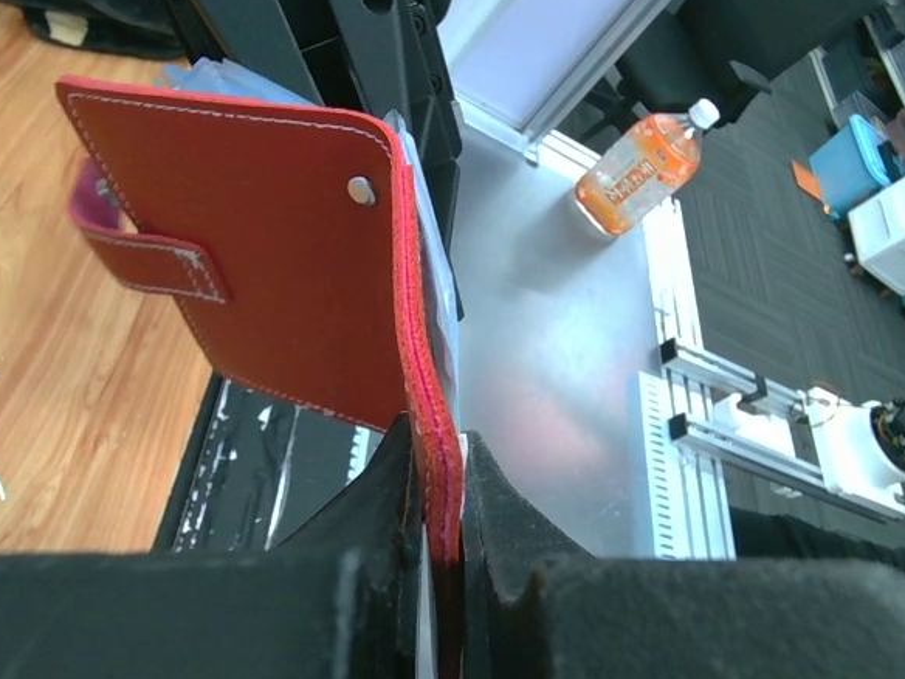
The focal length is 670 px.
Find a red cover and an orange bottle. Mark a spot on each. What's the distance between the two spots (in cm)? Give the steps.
Red cover: pixel (282, 261), depth ≈ 14.5 cm
Orange bottle: pixel (646, 166), depth ≈ 82.0 cm
Gap across the image ≈ 34.5 cm
Depth gap = 82.0 - 14.5 = 67.5 cm
Total distance = sqrt(gap across the image^2 + depth gap^2) = sqrt(34.5^2 + 67.5^2) = 75.8 cm
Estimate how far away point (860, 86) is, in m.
4.316
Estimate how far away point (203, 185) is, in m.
0.134
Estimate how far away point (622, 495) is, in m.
0.713
